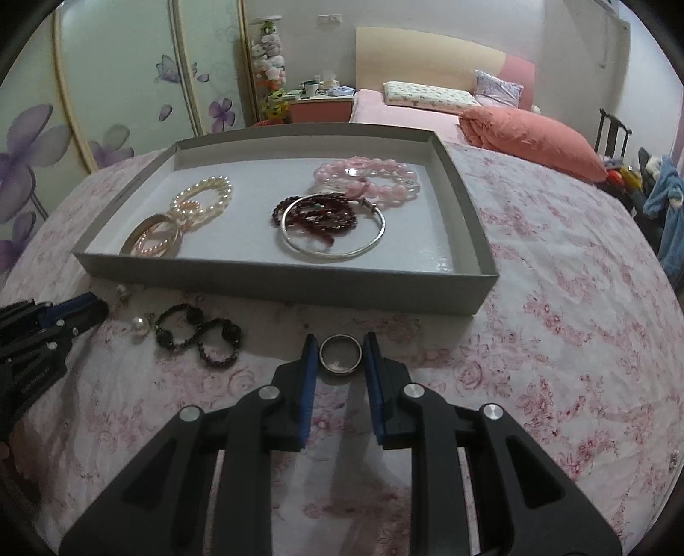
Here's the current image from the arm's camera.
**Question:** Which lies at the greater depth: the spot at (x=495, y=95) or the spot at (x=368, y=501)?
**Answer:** My answer is the spot at (x=495, y=95).

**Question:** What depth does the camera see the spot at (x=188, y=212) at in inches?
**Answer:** Looks like 7.8 in.

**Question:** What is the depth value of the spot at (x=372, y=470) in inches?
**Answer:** The depth is 3.6 in.

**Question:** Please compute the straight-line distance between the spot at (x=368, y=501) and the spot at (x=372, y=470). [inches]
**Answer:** Close to 0.6 in.

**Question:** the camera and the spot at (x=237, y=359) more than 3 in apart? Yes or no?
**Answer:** yes

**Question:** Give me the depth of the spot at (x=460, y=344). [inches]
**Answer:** The camera is 5.0 in from the spot at (x=460, y=344).

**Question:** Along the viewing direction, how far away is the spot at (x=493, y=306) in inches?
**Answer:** Close to 5.6 in.

